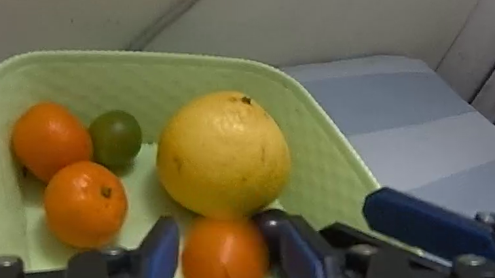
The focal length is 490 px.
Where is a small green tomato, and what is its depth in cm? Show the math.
Pixel: (116, 138)
Edges: (90, 124), (138, 153)
Size in the image = √((138 − 90)² + (153 − 124)²) = 56 px
Physical size ≈ 2.9 cm
Distance from the camera = focal length × physical size ÷ size in the image = 490 × 2.9 ÷ 56 = 25.4 cm
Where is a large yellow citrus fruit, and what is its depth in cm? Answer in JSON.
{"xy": [224, 152], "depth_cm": 22.3}
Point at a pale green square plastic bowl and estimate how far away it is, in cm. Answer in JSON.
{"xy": [319, 116], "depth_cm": 27.0}
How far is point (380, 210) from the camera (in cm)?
18.1
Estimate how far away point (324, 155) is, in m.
0.260
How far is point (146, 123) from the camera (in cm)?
28.1
